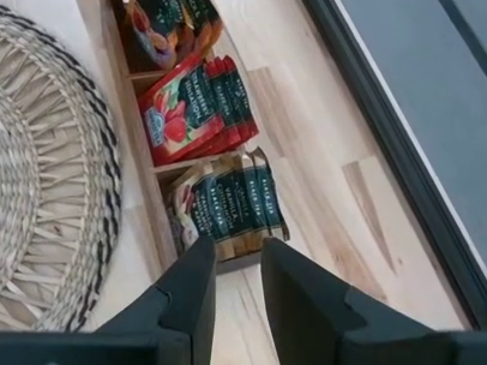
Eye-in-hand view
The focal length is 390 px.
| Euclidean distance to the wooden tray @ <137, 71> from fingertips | 24cm |
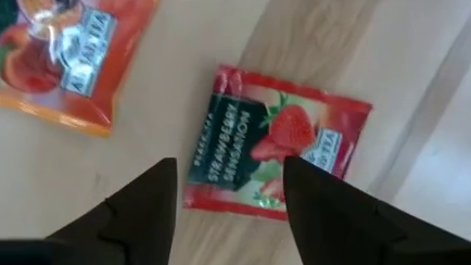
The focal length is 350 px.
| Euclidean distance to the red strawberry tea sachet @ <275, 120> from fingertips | 5cm |
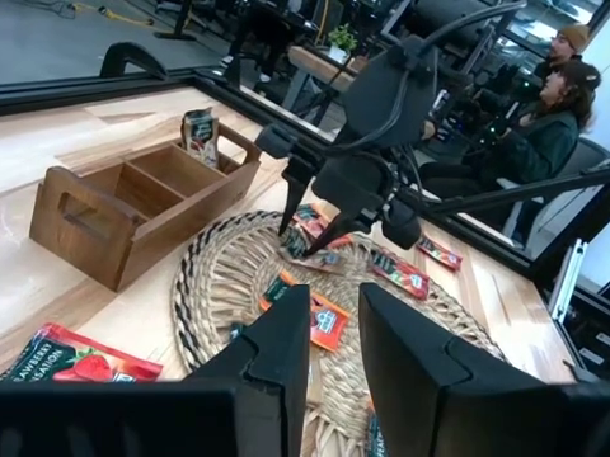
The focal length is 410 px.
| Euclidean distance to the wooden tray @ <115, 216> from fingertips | 21cm |
